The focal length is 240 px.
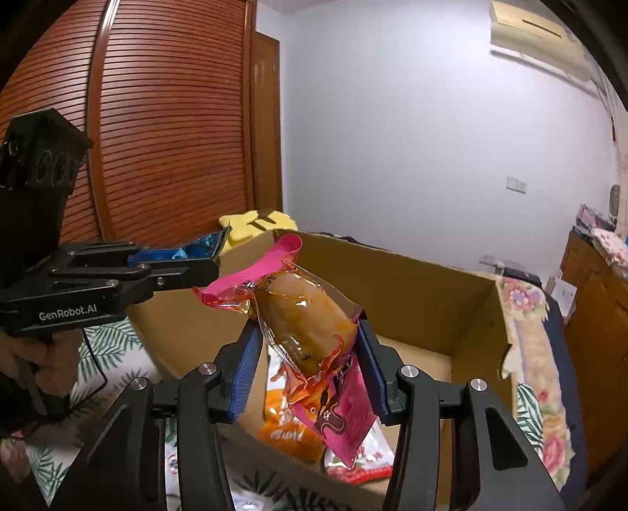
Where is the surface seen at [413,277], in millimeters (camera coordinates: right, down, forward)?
(123, 20, 261)

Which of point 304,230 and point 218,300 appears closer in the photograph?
point 218,300

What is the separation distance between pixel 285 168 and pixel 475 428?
2238mm

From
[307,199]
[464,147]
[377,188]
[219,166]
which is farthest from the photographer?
[307,199]

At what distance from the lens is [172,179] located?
748 mm

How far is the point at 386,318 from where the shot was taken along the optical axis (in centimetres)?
30.1

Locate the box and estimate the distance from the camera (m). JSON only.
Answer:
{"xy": [432, 291], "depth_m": 0.254}

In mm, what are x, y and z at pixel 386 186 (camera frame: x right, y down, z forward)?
(594, -563, 1703)

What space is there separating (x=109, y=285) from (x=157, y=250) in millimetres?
73

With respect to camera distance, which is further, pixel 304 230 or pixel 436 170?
pixel 304 230

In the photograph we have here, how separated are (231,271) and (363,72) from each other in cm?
186.2

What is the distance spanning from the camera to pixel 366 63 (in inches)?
52.37

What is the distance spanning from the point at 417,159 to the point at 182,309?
5.734 feet

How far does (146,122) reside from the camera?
581 mm

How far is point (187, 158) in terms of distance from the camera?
0.776 meters

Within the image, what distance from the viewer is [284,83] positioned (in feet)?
5.588

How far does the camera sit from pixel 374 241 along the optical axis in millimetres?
1939

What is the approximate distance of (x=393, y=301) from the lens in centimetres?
28.6
